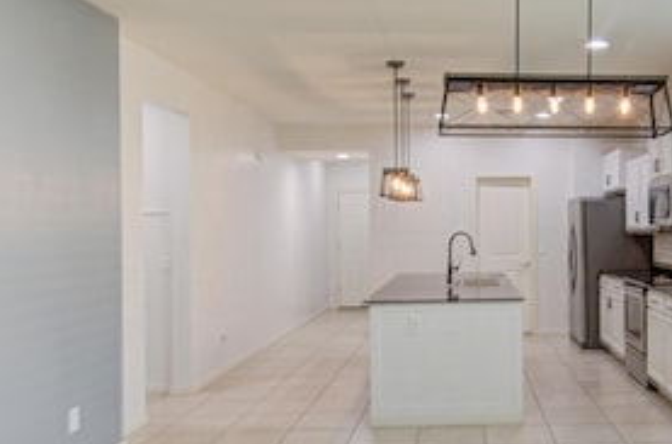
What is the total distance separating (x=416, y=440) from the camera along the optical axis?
4578mm

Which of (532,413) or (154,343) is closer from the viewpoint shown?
(532,413)

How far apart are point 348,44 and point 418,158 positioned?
12.7ft

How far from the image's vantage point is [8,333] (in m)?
3.73

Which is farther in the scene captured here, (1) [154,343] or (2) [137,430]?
(1) [154,343]

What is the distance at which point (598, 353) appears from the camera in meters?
7.16

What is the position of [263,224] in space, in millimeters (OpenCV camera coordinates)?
(-739, 19, 8263)

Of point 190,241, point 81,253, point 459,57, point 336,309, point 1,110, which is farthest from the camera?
point 336,309

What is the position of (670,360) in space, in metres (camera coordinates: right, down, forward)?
(2.48, 1.04, 4.81)

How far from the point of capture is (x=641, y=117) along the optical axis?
6959 millimetres

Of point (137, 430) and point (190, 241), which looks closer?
point (137, 430)

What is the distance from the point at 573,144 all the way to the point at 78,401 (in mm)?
6316

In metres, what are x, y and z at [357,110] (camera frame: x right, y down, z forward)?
(0.29, -1.27, 8.00)

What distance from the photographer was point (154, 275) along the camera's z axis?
254 inches

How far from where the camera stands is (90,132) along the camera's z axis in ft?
14.7

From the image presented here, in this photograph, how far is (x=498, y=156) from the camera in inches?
336

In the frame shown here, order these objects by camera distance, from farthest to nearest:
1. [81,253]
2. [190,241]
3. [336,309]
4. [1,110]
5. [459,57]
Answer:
[336,309], [190,241], [459,57], [81,253], [1,110]

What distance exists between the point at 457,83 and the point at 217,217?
12.3 feet

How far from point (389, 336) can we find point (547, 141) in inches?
175

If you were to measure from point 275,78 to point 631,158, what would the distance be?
150 inches

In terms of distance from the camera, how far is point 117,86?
4.79 metres

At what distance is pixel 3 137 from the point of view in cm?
371

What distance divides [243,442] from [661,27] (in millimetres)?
3864
